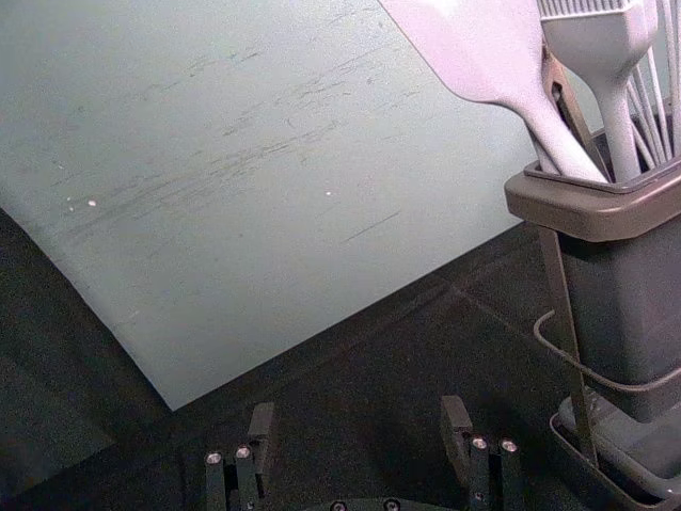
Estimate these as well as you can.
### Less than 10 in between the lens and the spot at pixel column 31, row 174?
no

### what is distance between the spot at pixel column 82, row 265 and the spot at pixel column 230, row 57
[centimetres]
As the crow flies, the spot at pixel column 82, row 265 to the spot at pixel column 230, row 57 is 37.3 cm.

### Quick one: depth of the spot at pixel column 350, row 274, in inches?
The spot at pixel column 350, row 274 sits 30.2 in from the camera.

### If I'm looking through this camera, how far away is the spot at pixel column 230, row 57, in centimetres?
In this image, the depth of the spot at pixel column 230, row 57 is roughly 60.0 cm.

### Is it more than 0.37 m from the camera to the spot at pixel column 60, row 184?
yes

